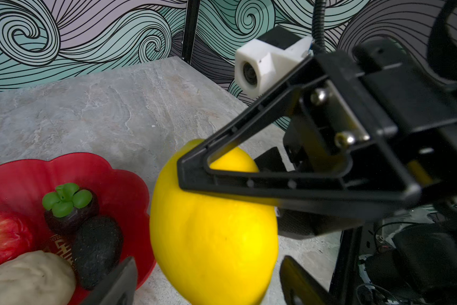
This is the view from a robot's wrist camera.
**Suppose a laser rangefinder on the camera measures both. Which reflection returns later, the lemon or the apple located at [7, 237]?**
the apple

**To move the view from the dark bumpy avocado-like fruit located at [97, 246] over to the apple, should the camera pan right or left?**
left

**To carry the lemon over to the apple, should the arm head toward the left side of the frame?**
yes

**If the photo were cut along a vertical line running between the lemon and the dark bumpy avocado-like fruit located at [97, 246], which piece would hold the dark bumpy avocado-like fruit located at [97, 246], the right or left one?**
left

